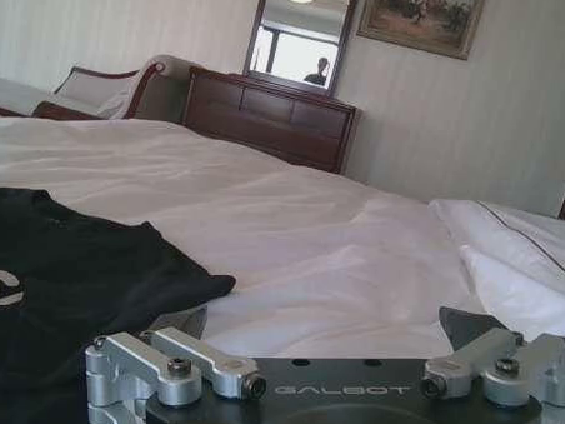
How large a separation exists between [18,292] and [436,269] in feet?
2.12

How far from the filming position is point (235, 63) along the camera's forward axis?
374.4 centimetres

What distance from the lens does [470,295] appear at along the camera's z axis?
80.1cm

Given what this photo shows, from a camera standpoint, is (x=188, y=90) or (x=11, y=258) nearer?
(x=11, y=258)

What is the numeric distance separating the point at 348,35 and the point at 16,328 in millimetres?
3455

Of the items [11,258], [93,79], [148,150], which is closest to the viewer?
[11,258]

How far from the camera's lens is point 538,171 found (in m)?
3.39

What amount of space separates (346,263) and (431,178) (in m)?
3.02

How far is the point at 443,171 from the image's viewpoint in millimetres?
3542

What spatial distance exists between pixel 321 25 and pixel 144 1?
1.42m

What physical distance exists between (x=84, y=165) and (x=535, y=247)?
2.798ft

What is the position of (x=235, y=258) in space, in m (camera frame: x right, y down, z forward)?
(-0.064, 0.064, 0.681)

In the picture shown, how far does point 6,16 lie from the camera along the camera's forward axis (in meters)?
4.11

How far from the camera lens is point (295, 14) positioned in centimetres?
355.3

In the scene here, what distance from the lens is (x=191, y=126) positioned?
3.39m

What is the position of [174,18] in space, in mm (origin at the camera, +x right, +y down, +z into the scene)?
(-835, -1503, 3787)

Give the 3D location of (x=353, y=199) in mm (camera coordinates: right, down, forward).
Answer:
(193, -34, 1329)

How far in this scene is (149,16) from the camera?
3.83m

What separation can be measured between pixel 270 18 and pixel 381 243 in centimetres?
309.2

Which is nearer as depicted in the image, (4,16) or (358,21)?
(358,21)

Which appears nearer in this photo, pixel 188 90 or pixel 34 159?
pixel 34 159

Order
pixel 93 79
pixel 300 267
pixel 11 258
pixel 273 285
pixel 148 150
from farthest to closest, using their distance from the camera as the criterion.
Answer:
pixel 93 79
pixel 148 150
pixel 300 267
pixel 273 285
pixel 11 258

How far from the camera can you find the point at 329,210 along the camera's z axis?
1.09 metres
